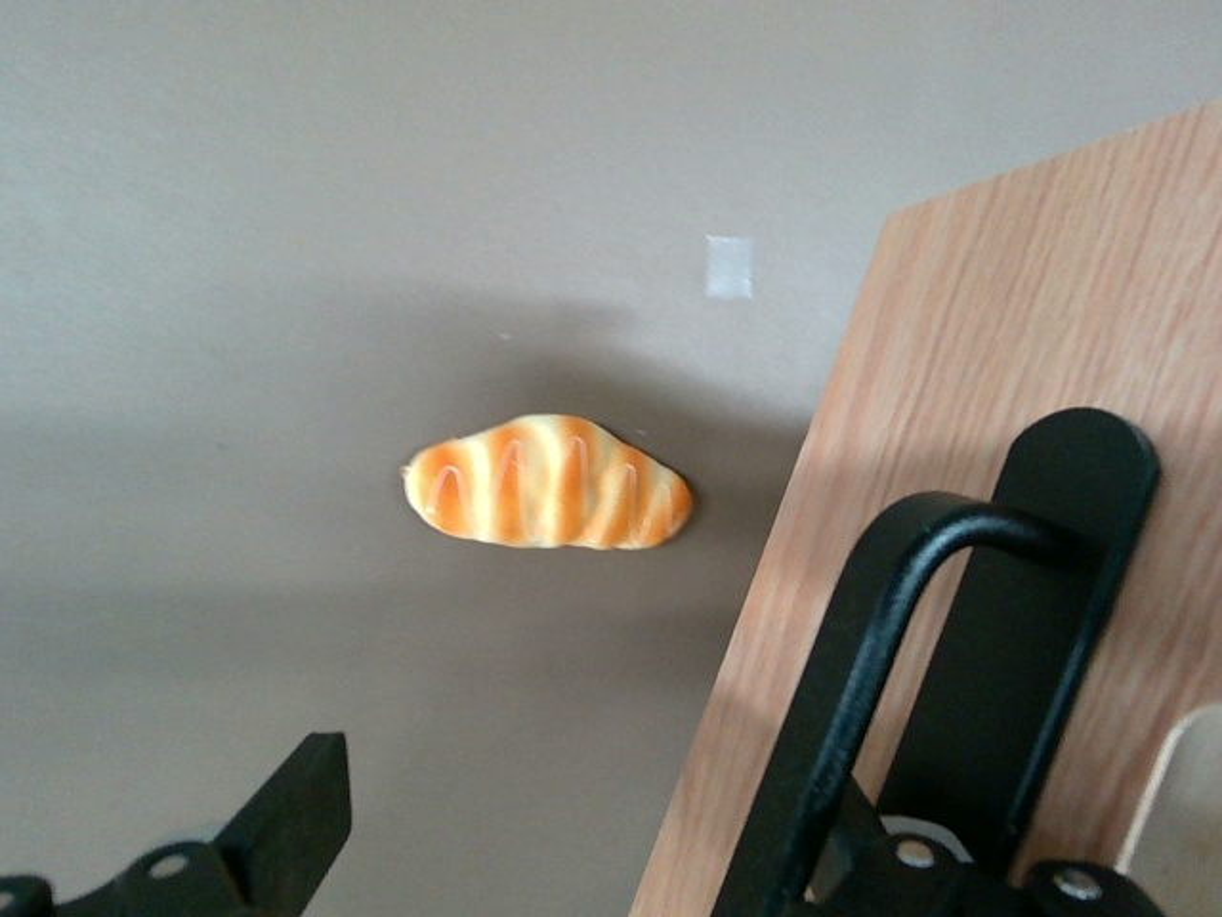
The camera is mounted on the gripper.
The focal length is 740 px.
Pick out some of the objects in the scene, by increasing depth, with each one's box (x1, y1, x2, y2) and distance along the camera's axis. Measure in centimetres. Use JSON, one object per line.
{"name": "black door handle", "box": [714, 409, 1159, 917], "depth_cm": 12.5}
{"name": "wooden cabinet door", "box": [632, 103, 1222, 917], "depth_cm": 15.3}
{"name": "bread loaf", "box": [403, 415, 693, 548], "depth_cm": 32.8}

